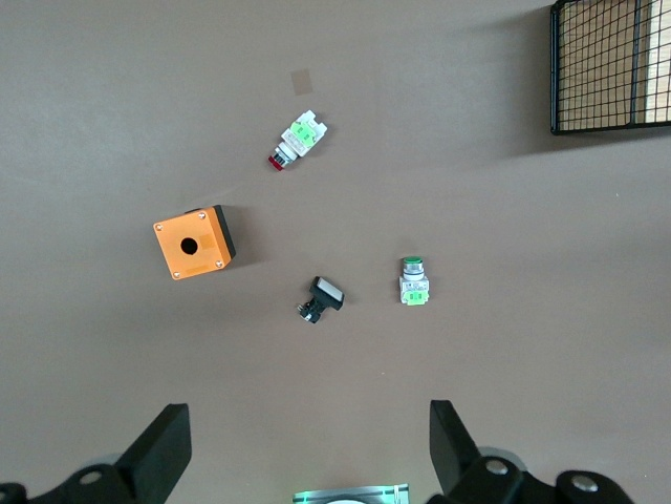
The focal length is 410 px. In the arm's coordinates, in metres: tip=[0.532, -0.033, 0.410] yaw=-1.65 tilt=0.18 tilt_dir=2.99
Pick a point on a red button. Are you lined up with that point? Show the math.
Red button: pixel (296, 140)
Going straight down, the gripper lands at: (334, 222)
Error right in the picture ≈ -0.046 m
Error up in the picture ≈ 0.112 m
Picture right, in the arm's axes = (cos(yaw), sin(yaw)) = (cos(-1.65), sin(-1.65)) = (-0.079, -0.997)
Picture up, in the arm's axes = (-sin(yaw), cos(yaw)) = (0.997, -0.079)
Move = error right · picture right + error up · picture up = -0.046 · (-0.079, -0.997) + 0.112 · (0.997, -0.079) = (0.115, 0.037) m
Goal = tip + move = (0.532, -0.033) + (0.115, 0.037) = (0.647, 0.004) m
Length of the move = √(0.115² + 0.037²) = 0.121 m
Lined up (within 0.02 m)? 0.121 ≥ 0.02, so no
